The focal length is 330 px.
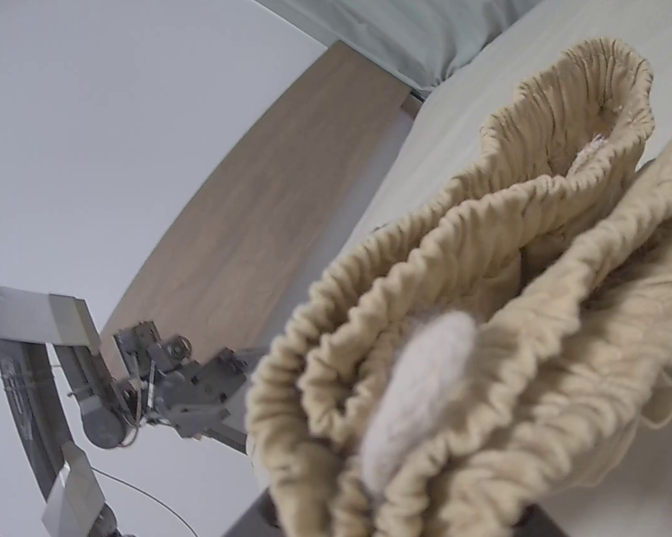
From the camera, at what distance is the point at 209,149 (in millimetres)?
1050

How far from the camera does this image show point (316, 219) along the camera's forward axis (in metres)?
1.074

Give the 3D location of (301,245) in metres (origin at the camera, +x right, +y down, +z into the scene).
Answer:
(-0.109, -0.073, 1.045)

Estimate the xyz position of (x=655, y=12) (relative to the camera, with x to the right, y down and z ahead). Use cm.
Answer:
(41.4, -33.9, 22.6)

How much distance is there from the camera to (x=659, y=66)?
0.203 m

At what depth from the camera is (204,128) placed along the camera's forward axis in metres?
1.056

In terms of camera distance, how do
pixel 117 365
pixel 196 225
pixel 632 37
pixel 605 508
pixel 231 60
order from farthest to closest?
pixel 231 60
pixel 196 225
pixel 117 365
pixel 632 37
pixel 605 508

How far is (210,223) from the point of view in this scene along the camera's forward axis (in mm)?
988

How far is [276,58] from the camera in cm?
117.9

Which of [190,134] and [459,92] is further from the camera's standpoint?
[190,134]

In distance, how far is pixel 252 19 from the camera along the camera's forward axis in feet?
3.854

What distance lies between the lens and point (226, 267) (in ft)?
3.203

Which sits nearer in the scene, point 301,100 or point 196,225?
point 196,225

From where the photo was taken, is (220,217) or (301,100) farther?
(301,100)

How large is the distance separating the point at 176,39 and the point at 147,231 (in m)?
0.777

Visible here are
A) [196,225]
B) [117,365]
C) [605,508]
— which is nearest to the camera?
[605,508]

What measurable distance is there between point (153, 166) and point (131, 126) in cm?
18.3

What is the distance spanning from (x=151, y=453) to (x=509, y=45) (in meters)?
1.559

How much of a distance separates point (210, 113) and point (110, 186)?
0.416 m

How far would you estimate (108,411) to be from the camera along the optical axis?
1.153 feet

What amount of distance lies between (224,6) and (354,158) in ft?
2.987

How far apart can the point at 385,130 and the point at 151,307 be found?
1.020 m

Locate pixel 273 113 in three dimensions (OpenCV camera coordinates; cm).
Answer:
(-23.8, -54.6, 110.2)
